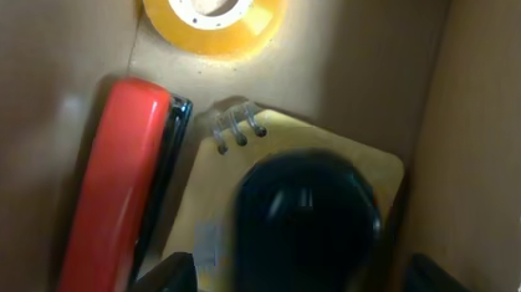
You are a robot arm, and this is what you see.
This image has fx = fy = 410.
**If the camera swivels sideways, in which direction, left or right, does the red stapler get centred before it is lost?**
left

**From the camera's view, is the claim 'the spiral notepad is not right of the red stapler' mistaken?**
yes

